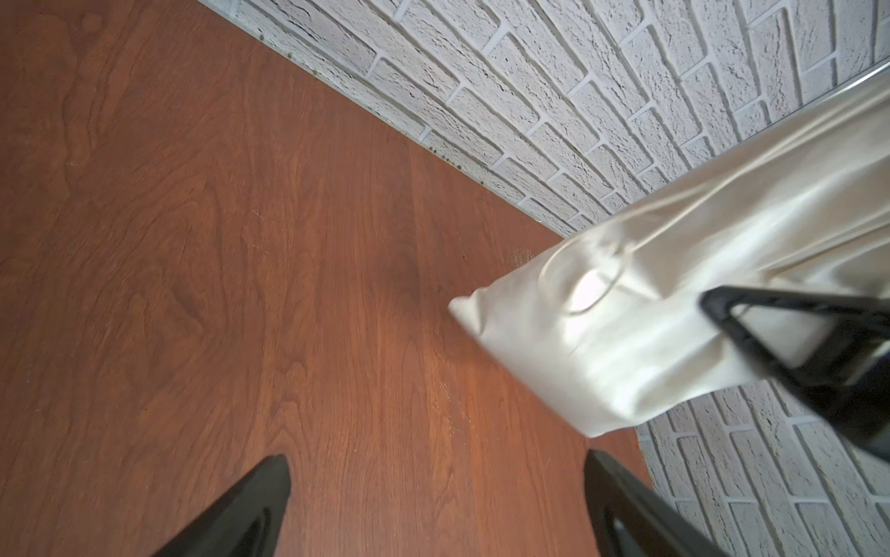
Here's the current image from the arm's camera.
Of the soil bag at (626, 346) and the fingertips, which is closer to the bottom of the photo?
the fingertips

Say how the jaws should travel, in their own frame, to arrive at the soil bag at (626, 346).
13.6 cm to the right, 4.9 cm down, 12.0 cm forward

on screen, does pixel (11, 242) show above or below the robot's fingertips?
above

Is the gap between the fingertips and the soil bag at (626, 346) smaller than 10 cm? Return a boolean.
false

